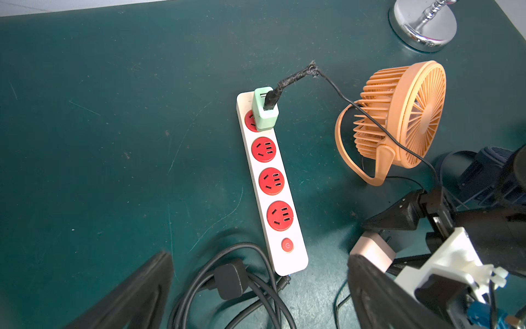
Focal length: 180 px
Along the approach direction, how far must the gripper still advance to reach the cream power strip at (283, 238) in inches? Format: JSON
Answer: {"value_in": 4.2}
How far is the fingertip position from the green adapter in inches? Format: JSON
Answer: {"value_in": 6.7}
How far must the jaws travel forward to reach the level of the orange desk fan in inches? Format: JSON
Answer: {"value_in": 6.2}
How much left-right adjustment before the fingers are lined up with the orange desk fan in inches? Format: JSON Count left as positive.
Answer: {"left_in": -6.4}
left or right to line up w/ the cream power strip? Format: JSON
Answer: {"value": "right"}
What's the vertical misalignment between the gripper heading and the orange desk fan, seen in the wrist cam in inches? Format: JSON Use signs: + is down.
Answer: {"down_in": -2.2}
